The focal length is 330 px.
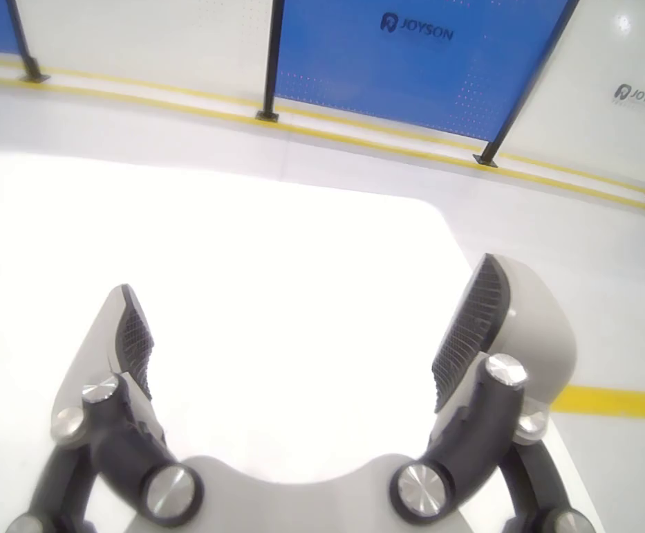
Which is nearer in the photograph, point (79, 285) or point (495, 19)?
point (79, 285)

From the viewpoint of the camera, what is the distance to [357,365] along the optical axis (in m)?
0.254

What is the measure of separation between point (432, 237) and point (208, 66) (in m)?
2.038

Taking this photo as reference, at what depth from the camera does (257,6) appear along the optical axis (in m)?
1.681

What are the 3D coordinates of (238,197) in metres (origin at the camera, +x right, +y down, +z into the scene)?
(-0.098, -0.077, 0.378)

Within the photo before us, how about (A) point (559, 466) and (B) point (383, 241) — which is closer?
(A) point (559, 466)

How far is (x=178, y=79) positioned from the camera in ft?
6.388

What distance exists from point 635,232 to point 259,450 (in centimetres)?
273.6

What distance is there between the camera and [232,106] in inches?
79.69

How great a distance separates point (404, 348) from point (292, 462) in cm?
12.5

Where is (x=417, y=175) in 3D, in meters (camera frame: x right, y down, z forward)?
(0.540, -0.518, 1.946)

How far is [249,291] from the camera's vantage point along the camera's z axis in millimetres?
284

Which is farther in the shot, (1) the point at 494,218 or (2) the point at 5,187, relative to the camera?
(1) the point at 494,218

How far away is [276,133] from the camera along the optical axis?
1.925 metres

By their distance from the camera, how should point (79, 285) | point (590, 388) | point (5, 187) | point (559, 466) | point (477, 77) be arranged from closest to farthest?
point (559, 466) → point (79, 285) → point (5, 187) → point (590, 388) → point (477, 77)

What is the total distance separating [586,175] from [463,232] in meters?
1.397

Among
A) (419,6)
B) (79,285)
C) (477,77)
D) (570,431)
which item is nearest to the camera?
(79,285)

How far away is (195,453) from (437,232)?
0.336 m

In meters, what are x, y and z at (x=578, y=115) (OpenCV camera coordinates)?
(1.558, -0.916, 2.019)

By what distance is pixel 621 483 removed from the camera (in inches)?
37.23

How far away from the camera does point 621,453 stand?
1.015 m

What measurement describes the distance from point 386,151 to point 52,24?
206.3 centimetres

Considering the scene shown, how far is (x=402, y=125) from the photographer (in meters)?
2.118
